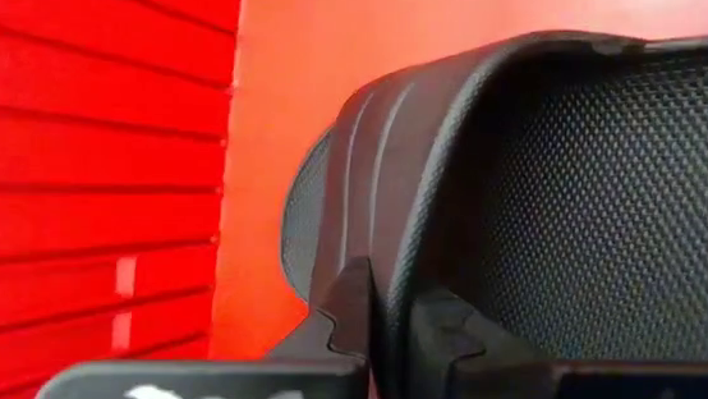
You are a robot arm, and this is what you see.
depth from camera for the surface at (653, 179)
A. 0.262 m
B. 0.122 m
B.
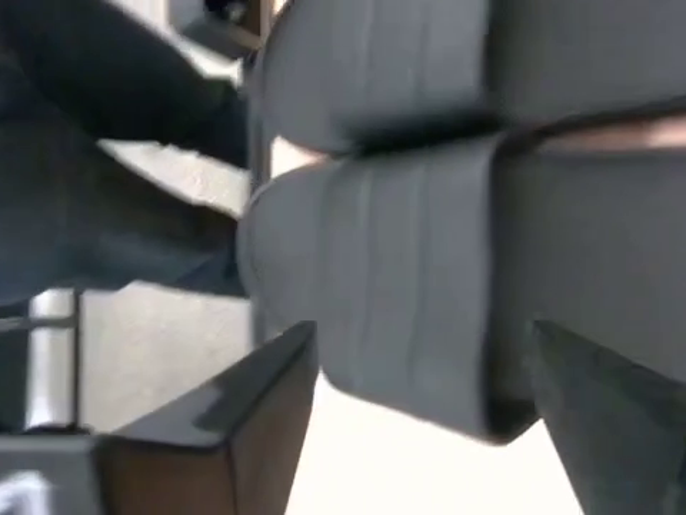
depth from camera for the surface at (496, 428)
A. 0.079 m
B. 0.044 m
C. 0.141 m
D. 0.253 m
C.
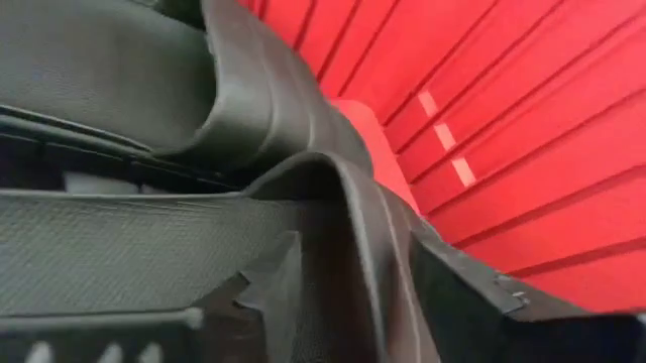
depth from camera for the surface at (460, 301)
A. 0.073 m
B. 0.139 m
A.
